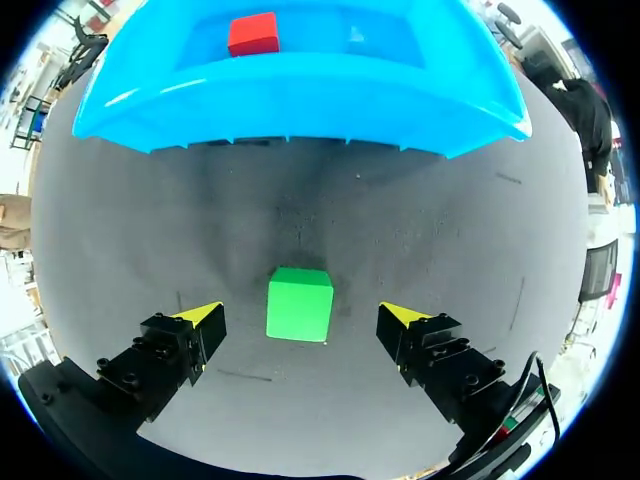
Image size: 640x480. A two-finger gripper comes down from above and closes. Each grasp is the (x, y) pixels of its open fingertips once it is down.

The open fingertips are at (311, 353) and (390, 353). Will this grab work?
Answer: No

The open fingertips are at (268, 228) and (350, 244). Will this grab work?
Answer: No

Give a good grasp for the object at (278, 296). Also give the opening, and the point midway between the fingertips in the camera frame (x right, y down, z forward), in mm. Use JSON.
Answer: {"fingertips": [[255, 290], [346, 301]], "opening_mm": 52, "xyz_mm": [-4, 36, 114]}

